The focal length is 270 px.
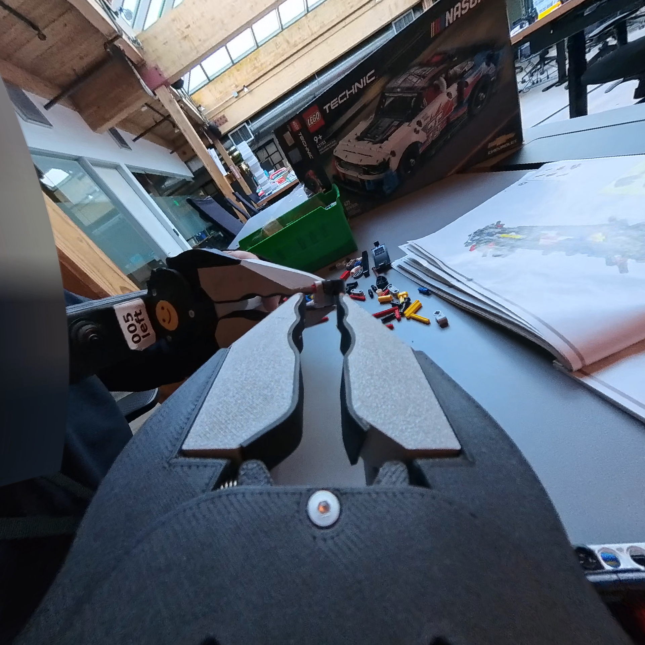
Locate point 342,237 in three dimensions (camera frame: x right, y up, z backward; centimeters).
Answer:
(3.7, 15.7, -49.8)

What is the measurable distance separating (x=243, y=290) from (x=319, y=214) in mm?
330

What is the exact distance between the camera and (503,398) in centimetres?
17.2

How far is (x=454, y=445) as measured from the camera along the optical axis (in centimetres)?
6.5

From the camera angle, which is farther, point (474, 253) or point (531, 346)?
point (474, 253)

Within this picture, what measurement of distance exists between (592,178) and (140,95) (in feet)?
18.96

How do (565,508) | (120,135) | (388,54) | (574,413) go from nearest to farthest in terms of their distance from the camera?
(565,508) → (574,413) → (388,54) → (120,135)

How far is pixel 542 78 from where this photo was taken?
12.619 ft

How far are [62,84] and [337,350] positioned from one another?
19.504 feet

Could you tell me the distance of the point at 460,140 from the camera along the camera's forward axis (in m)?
0.54

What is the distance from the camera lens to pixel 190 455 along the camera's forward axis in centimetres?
6.3

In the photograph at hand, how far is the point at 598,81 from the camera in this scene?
5.093 feet

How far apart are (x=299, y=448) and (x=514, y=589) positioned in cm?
19.8

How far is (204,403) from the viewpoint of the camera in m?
0.07

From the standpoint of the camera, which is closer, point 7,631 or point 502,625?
point 502,625

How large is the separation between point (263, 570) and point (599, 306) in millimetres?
224

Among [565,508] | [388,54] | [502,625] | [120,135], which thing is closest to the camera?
[502,625]

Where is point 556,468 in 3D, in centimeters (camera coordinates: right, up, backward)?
(11.6, -7.2, -13.4)

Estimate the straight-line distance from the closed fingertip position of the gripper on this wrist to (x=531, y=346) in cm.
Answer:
15.5

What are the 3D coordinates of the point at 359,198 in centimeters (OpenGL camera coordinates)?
(9.4, 31.1, -67.8)

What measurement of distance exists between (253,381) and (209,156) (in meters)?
5.51

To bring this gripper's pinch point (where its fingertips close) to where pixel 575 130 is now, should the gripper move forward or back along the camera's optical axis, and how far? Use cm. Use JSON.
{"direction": "forward", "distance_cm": 28.7}

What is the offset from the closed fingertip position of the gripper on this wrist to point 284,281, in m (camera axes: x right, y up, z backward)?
(-0.024, 0.012, -0.018)

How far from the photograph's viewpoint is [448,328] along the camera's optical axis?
24.4 centimetres

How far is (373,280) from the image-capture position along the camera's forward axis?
0.39 m

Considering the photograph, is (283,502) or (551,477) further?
(551,477)

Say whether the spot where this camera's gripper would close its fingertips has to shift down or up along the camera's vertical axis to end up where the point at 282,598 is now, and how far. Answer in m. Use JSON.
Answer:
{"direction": "down", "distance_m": 0.055}
